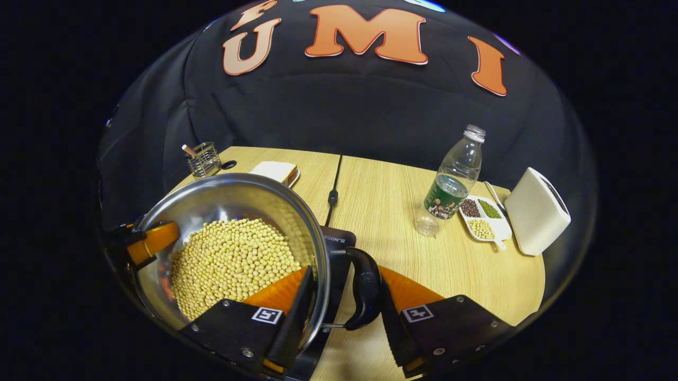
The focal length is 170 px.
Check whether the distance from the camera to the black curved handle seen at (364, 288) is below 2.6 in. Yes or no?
no
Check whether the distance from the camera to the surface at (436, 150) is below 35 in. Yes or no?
yes
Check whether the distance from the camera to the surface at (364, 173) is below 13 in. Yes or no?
no
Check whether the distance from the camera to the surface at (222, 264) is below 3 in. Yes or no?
no
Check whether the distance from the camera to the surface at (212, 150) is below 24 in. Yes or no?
yes
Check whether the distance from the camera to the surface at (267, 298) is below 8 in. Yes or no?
yes
